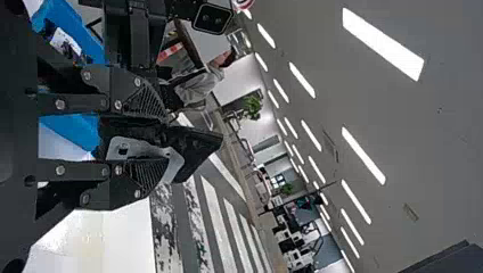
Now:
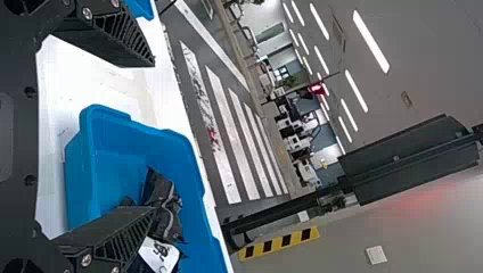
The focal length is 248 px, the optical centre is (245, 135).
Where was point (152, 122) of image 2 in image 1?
out of view
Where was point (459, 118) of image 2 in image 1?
[478, 238]
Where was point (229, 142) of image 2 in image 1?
[221, 263]
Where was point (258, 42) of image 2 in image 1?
[254, 152]
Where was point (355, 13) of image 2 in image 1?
[344, 129]
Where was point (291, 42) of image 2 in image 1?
[286, 152]
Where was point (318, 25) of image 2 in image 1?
[310, 138]
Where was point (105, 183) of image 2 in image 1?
out of view
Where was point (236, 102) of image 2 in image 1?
[231, 213]
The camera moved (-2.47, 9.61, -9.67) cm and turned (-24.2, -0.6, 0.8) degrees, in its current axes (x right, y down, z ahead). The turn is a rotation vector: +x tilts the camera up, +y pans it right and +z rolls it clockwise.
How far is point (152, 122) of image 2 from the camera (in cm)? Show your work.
Match in image 1: out of view, so can't triangulate
Depth by eye ≈ 54.0 cm
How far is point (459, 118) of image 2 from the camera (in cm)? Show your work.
Match in image 1: (478, 238)
Lens distortion: small
With the camera's turn undone = (478, 238) rotated by (24.2, 0.6, -0.8) degrees = (466, 125)
Parallax in x = 466 - 459 = 7 px, too small to triangulate
Depth by eye ≈ 288.0 cm
